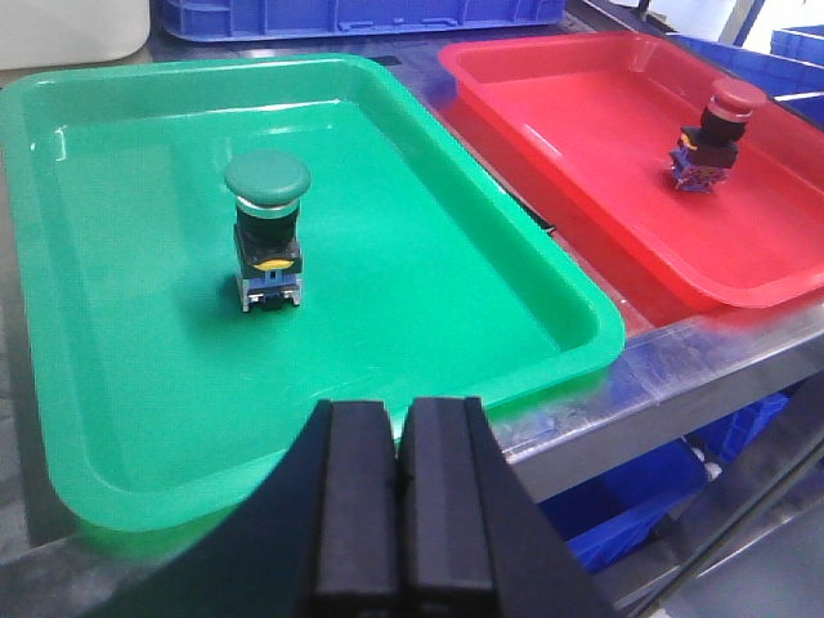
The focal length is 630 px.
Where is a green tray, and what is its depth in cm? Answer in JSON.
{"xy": [175, 395], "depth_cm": 27.9}
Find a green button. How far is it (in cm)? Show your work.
Pixel: (267, 177)
Edge pixels: (225, 177), (309, 177)
Size in pixels = 309 - 225 = 84 px
True size: about 3.6 cm
Distance = focal length * true size / size in pixels = 630 * 3.6 / 84 = 27.0 cm
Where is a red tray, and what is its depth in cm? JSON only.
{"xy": [576, 116], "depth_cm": 54.0}
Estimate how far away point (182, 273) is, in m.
0.337
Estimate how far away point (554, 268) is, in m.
0.341
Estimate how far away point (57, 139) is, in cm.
40.4
